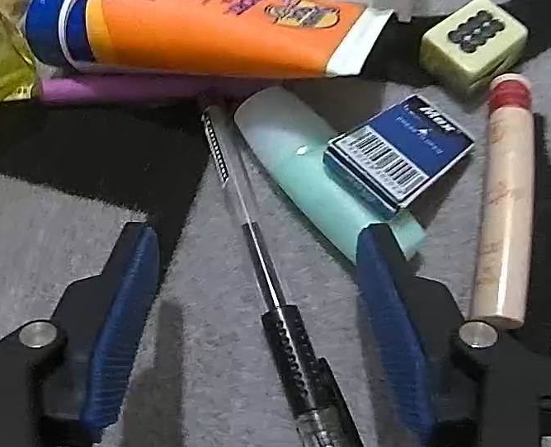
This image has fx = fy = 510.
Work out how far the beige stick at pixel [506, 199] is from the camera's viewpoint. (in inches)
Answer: 5 inches
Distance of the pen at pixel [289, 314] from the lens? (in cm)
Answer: 14 centimeters
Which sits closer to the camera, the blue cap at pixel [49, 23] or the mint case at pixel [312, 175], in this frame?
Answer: the mint case
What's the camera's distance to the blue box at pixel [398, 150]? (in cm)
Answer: 14 centimeters
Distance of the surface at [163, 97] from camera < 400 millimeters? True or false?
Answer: true
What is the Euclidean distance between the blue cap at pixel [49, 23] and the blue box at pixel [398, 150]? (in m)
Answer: 0.14 meters
